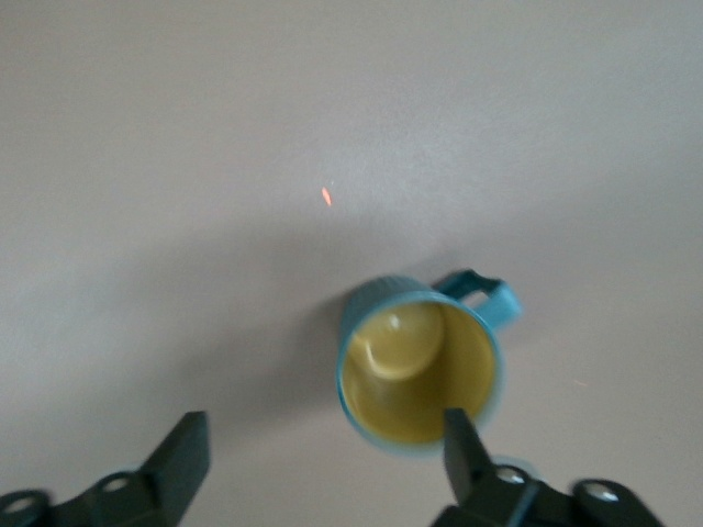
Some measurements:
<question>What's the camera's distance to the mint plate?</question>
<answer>Can't see any mint plate.</answer>
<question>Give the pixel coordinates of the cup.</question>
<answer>417,373</answer>
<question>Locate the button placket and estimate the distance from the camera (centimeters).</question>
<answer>Not in this picture.</answer>
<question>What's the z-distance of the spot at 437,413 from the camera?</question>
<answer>27.5 centimetres.</answer>
